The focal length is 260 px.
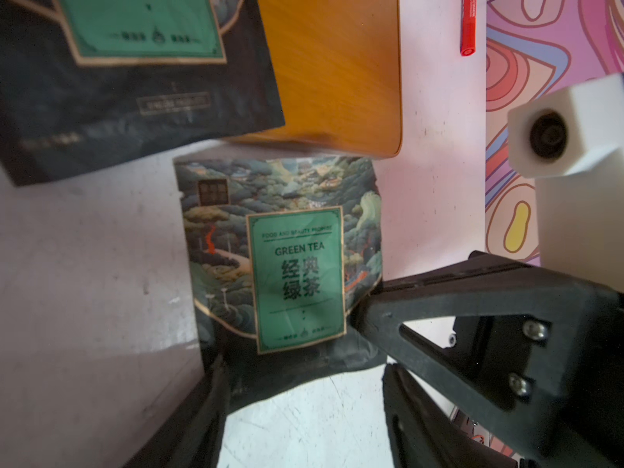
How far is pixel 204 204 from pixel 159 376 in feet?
0.173

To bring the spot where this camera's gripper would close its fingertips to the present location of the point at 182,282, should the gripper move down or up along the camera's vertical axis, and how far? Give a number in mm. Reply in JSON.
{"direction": "up", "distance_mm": 34}

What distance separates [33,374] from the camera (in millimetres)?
61

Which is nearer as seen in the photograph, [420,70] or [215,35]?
[215,35]

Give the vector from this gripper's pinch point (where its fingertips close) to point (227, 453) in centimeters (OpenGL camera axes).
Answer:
(-3.0, -3.0, -0.5)

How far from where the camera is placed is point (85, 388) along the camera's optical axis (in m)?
0.068

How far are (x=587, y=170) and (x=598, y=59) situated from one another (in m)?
0.541

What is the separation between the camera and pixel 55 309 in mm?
63

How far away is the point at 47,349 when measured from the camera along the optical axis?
2.45 inches

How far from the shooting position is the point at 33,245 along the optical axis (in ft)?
0.196

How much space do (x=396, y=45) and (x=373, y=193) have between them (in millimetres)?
125

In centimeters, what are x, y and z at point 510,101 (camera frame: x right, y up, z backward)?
(38.2, 23.9, -51.1)

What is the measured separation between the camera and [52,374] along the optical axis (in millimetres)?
63

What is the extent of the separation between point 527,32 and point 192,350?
0.705 meters

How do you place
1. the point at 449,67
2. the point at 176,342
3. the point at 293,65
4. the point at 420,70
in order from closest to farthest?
the point at 176,342 → the point at 293,65 → the point at 420,70 → the point at 449,67

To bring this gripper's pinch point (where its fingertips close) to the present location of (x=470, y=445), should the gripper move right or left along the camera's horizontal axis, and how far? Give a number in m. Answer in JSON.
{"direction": "right", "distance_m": 0.038}

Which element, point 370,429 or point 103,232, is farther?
point 370,429

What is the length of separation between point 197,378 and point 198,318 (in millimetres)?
20

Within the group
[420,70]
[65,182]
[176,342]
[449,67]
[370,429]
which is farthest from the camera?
[449,67]

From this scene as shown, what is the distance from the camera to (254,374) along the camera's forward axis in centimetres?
9.9

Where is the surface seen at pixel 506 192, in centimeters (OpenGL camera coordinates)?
(38.6, 7.8, -52.9)

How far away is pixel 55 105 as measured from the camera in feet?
0.169

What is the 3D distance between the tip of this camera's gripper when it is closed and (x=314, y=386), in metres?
0.050

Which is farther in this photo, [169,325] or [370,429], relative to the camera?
[370,429]

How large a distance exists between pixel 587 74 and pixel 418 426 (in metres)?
0.641

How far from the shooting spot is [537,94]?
48.4 centimetres

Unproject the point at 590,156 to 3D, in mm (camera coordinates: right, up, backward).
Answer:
(103, 27, -99)
